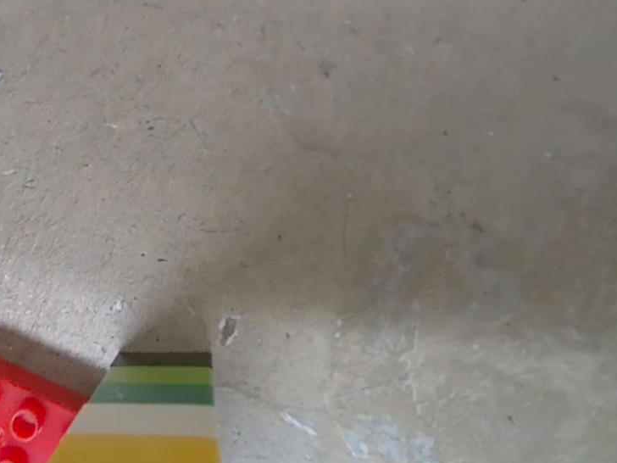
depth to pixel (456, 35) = 21.0 centimeters
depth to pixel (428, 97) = 20.9 centimeters
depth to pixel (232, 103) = 19.6 centimeters
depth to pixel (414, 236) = 20.8 centimeters
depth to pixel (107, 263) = 18.7 centimeters
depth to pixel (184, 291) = 19.3 centimeters
